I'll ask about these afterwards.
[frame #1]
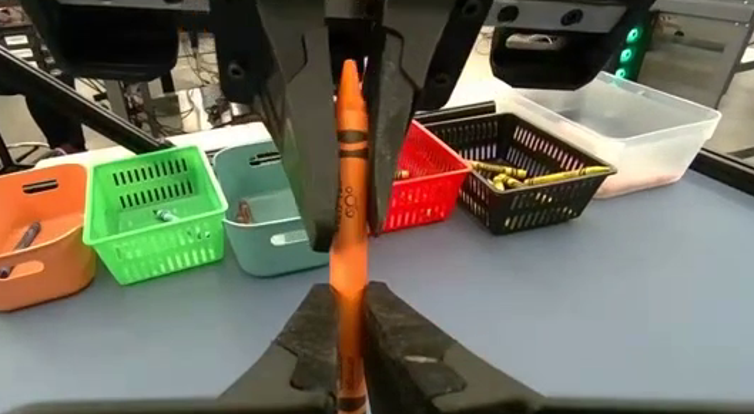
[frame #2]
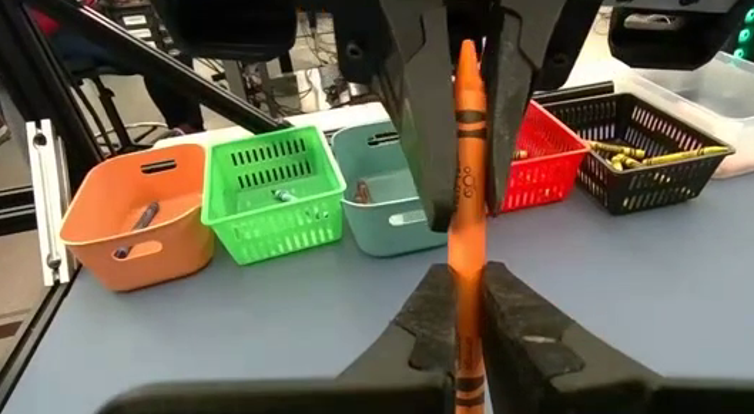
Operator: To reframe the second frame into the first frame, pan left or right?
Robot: Right.
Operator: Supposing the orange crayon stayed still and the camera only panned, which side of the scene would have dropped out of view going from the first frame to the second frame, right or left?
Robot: Right.
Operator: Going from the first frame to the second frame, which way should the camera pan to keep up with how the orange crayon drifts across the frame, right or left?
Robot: Right.
